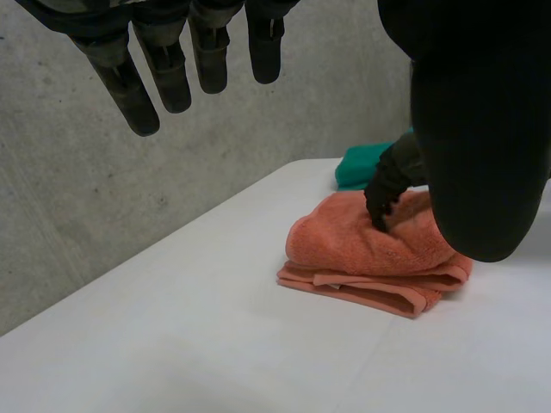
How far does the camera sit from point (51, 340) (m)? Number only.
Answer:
0.488
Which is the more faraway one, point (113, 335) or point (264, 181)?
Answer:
point (264, 181)
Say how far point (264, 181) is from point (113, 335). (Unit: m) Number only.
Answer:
0.555
